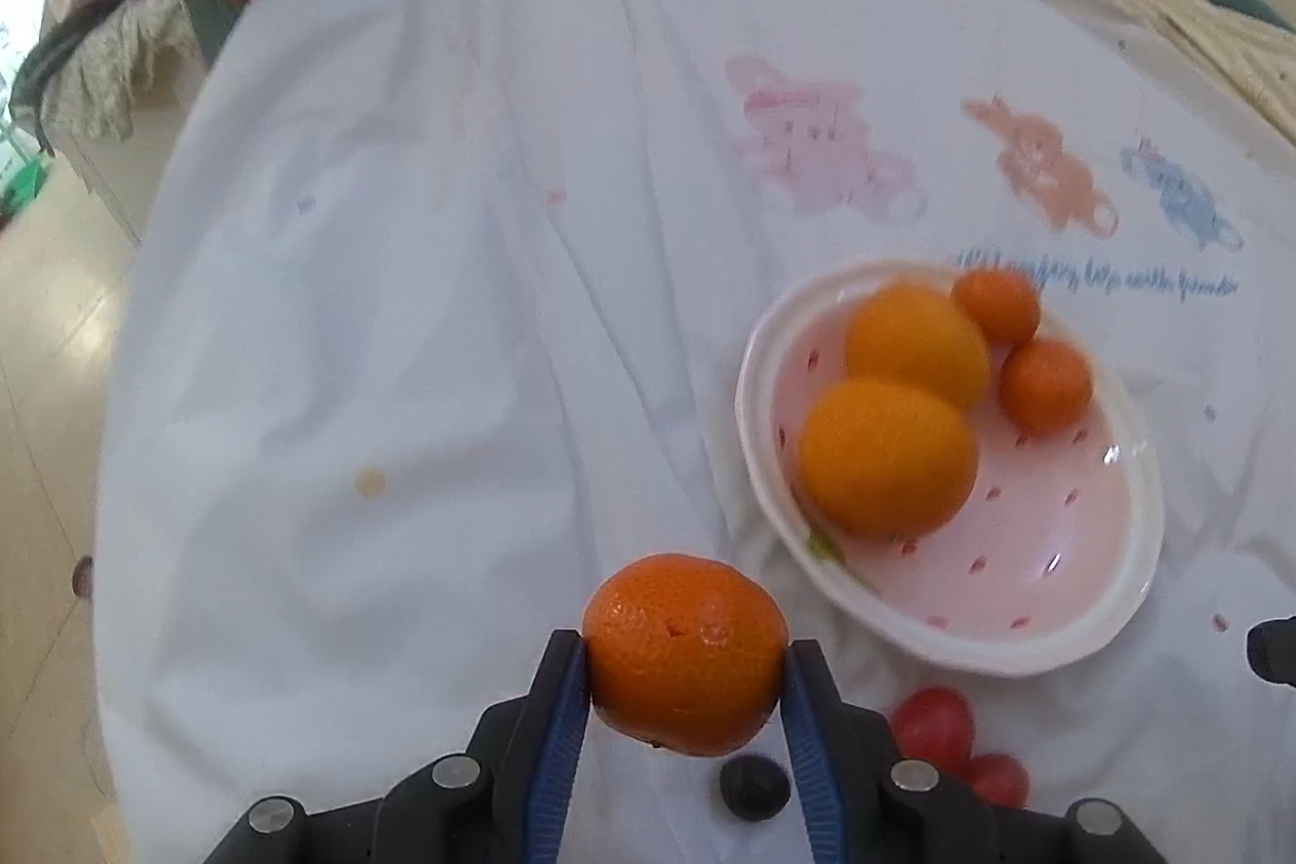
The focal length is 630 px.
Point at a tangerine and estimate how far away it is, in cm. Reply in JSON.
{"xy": [683, 652], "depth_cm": 10.9}
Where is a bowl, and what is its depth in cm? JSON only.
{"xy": [1103, 628], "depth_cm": 19.8}
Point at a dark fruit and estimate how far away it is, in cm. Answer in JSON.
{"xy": [754, 789], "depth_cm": 18.0}
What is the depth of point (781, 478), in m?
0.228
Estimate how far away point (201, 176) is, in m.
0.236
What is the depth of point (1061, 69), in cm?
41.4
